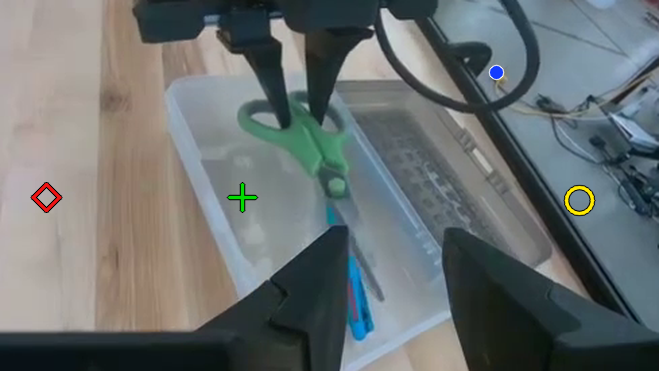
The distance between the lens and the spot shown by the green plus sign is thirty centimetres.
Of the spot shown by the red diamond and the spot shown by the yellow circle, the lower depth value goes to the spot shown by the red diamond.
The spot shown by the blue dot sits three hundred seven centimetres from the camera.
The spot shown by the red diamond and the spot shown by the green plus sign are eleven centimetres apart.
